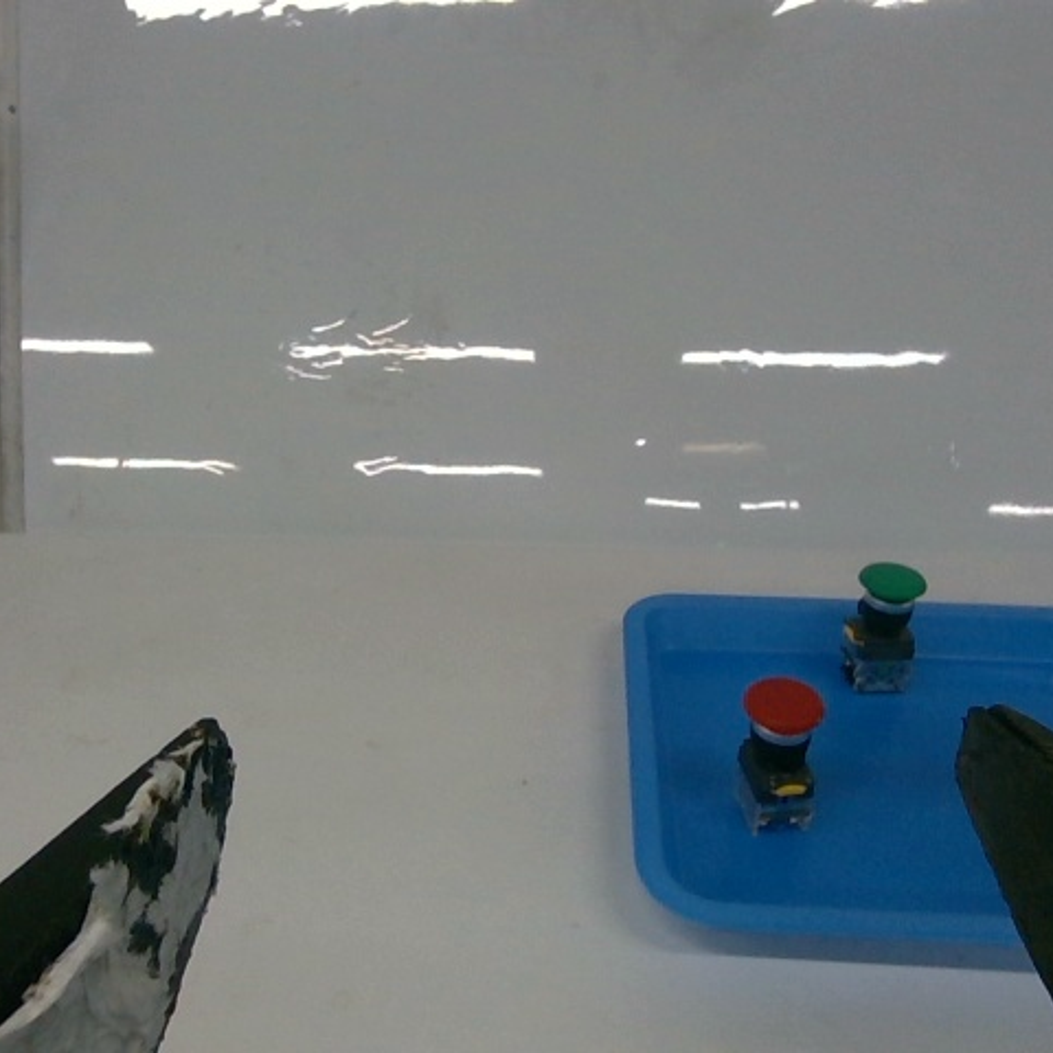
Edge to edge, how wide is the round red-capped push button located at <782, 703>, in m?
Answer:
0.04
